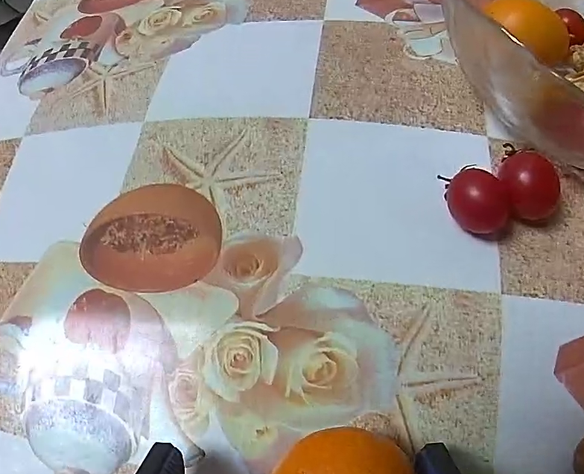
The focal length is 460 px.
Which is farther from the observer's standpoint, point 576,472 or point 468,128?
point 468,128

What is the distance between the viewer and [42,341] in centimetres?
14.2

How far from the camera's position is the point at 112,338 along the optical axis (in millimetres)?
139

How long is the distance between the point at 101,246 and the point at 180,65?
89 millimetres

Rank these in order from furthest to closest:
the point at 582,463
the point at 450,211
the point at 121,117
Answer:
the point at 121,117
the point at 450,211
the point at 582,463

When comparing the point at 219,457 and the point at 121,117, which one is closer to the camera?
the point at 219,457

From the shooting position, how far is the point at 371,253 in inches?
5.58

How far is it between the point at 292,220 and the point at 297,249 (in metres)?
0.011

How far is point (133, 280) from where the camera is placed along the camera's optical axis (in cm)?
14.7

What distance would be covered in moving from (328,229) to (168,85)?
0.099 metres

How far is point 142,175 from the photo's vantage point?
166 mm

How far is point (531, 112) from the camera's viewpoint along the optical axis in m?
0.128

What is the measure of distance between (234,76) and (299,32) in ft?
0.122

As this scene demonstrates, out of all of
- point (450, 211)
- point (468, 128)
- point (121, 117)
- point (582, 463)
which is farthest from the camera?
point (121, 117)

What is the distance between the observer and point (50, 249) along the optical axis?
0.158m

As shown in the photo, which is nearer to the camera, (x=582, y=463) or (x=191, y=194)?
(x=582, y=463)

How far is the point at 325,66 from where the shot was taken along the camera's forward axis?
0.180 m

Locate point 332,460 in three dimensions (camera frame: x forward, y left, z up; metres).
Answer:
(0.092, -0.009, -0.049)

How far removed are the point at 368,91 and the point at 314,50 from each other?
0.034 meters

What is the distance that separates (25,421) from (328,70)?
17.4 cm

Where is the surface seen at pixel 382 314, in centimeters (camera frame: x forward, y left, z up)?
(13.3, -2.7, -2.3)

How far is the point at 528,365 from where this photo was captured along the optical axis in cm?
12.1

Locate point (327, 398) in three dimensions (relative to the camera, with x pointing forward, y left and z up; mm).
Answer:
(124, -10, -45)
